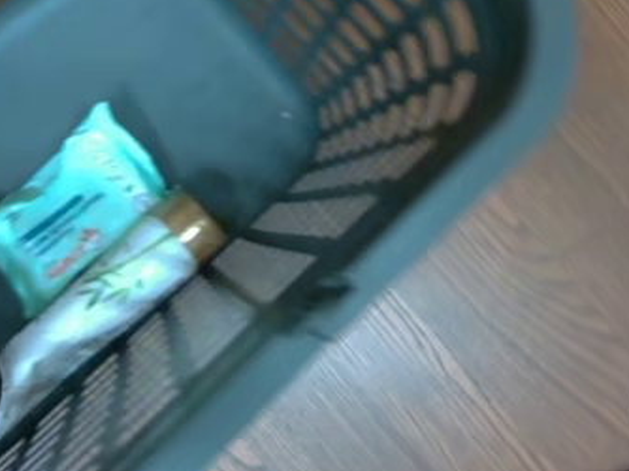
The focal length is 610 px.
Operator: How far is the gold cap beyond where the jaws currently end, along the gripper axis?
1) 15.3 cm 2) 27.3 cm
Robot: 2
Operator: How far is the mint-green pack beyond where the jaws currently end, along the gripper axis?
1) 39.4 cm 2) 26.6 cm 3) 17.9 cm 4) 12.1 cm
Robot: 2
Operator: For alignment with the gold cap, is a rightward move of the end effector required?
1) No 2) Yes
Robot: 1
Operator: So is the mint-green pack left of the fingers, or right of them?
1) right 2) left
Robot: 2
